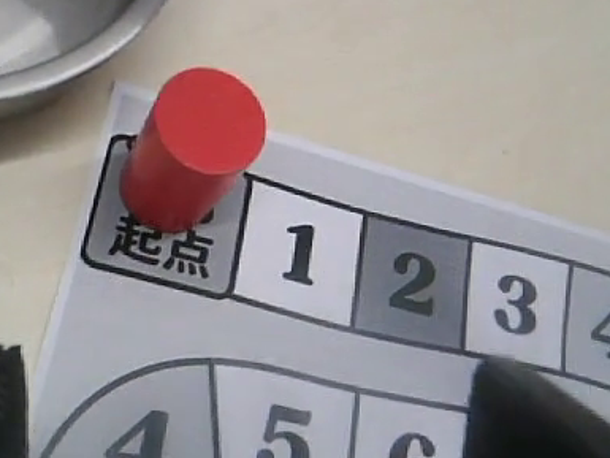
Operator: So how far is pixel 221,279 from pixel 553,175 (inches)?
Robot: approximately 6.1 inches
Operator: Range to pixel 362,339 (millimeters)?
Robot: approximately 276 millimeters
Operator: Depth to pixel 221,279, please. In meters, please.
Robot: approximately 0.263 meters
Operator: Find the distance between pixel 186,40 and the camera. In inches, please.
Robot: approximately 11.4 inches
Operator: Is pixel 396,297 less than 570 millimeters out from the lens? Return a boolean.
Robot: true
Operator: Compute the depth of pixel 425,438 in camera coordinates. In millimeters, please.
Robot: approximately 272 millimeters
